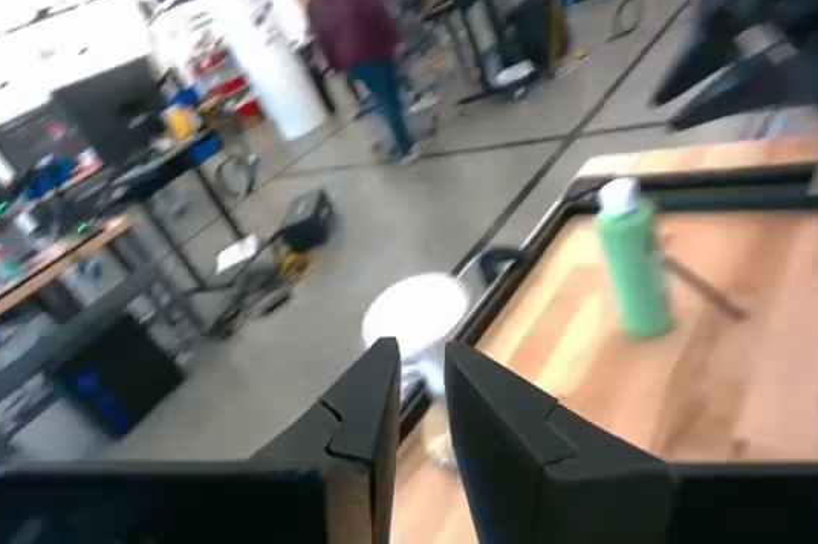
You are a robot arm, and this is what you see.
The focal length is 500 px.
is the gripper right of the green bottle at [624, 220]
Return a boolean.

false

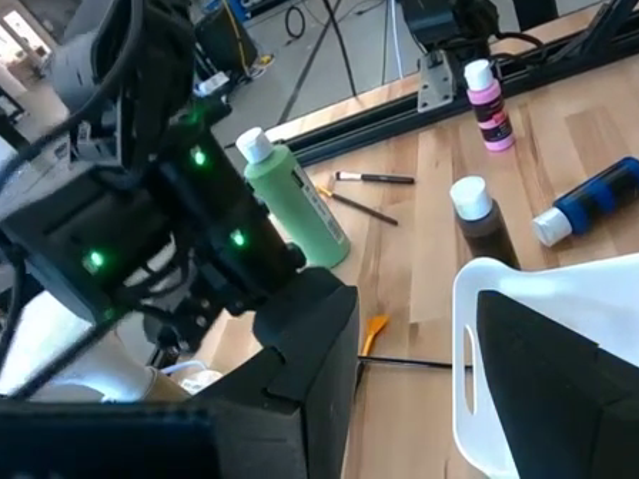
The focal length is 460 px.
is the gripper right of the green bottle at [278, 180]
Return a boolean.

true

